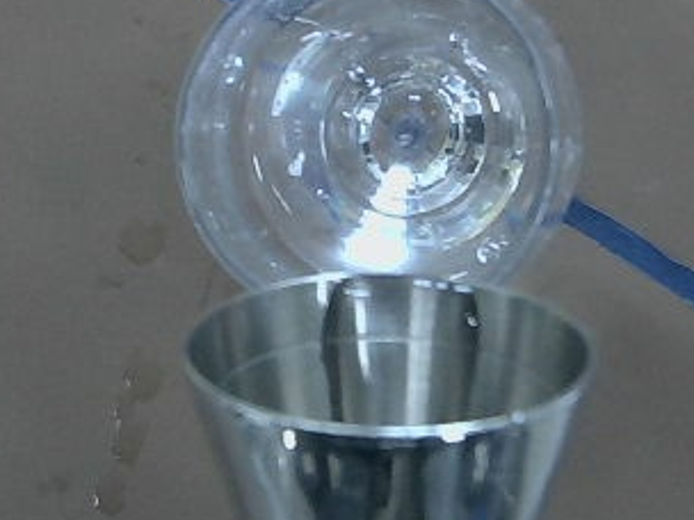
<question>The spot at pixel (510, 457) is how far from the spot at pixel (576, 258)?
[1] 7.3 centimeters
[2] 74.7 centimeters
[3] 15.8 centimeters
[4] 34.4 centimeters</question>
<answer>[3]</answer>
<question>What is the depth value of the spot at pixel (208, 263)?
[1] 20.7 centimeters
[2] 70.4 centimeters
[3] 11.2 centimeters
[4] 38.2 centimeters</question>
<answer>[4]</answer>
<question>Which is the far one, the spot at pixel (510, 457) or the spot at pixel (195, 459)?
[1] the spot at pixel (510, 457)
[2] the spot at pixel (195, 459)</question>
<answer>[2]</answer>
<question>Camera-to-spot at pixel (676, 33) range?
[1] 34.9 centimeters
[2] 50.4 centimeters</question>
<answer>[1]</answer>
